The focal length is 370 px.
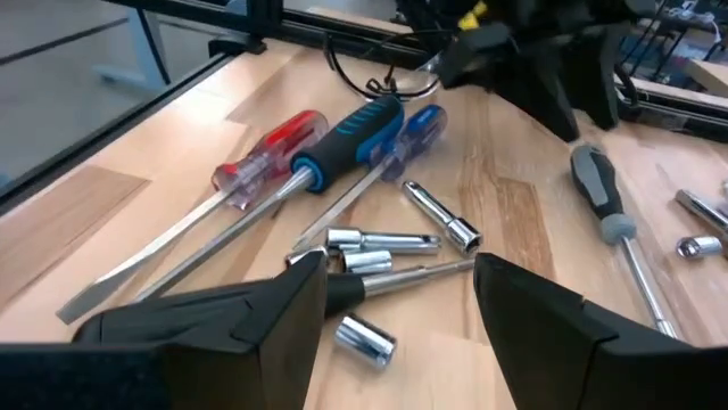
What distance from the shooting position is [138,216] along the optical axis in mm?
215

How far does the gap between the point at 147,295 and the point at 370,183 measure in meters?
0.147

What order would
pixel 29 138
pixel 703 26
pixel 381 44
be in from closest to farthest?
pixel 381 44
pixel 29 138
pixel 703 26

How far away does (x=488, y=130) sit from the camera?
366 millimetres

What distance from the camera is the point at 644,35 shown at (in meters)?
2.184

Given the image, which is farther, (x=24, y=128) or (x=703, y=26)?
(x=703, y=26)

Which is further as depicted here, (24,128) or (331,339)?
(24,128)

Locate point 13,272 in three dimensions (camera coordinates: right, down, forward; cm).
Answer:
(-17.3, 3.2, 17.7)

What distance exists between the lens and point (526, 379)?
0.079 metres

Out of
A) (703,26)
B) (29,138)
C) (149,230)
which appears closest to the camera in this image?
(149,230)

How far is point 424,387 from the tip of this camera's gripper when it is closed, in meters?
0.087

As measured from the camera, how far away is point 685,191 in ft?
1.050

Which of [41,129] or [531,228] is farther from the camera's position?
[41,129]

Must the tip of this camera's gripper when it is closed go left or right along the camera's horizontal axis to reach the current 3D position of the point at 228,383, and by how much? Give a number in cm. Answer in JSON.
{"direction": "left", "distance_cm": 2.9}

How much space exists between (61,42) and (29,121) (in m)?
0.877

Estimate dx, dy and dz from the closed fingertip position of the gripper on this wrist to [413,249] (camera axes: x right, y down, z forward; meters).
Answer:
(0.016, 0.007, 0.111)

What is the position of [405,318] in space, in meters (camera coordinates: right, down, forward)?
(0.019, 0.058, 0.192)

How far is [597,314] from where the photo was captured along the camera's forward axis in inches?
2.68

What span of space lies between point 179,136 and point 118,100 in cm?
190.2

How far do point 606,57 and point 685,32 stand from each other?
2602 mm

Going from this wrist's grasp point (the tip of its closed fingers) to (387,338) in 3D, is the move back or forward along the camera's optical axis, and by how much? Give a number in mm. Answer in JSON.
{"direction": "forward", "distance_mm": 57}

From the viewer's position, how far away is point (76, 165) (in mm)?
240

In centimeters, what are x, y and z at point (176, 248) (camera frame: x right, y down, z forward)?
(-10.6, 2.3, 20.2)

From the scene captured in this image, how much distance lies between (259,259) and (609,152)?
1.171 ft

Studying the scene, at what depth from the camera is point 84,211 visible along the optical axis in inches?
8.35

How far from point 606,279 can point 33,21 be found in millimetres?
3291

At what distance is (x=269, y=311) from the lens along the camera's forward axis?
6.8 centimetres
